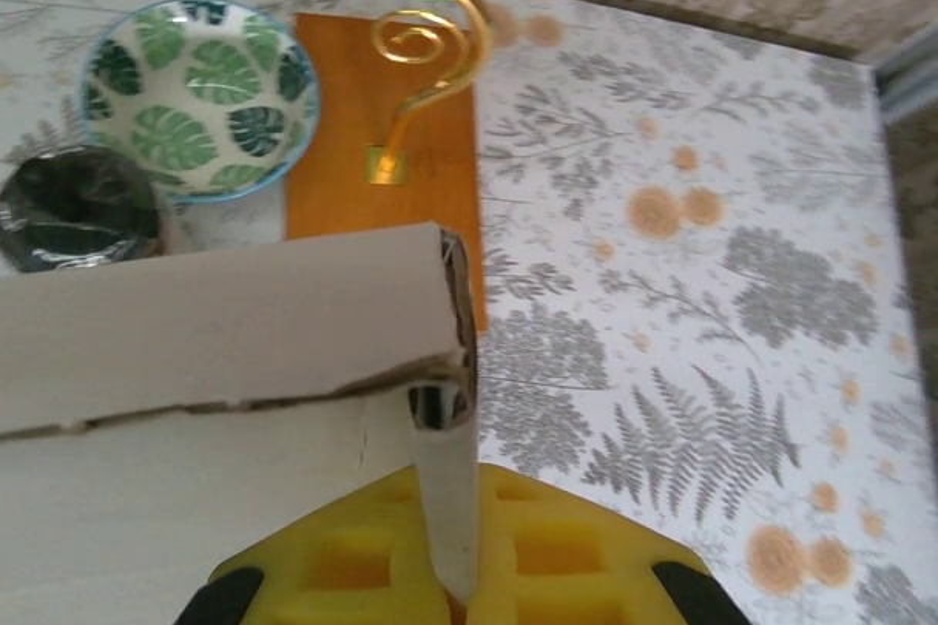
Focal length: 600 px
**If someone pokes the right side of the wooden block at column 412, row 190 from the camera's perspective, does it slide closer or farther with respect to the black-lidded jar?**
Closer

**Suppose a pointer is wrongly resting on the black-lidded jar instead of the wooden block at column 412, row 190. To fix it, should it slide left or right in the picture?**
Right

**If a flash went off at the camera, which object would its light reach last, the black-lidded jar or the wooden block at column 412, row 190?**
The wooden block

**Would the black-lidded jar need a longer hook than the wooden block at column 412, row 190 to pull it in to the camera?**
No

